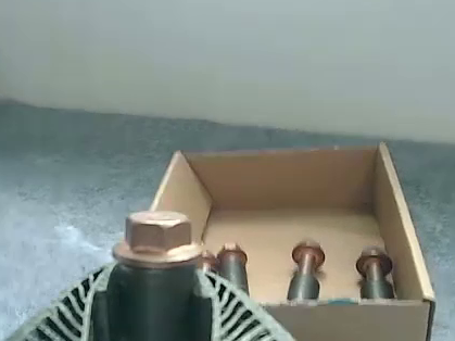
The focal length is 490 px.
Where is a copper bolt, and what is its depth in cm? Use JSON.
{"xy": [158, 241], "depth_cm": 11.0}
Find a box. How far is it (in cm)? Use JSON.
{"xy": [266, 200], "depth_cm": 38.5}
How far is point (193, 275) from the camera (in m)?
0.12
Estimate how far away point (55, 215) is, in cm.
44.1
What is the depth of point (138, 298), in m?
0.11
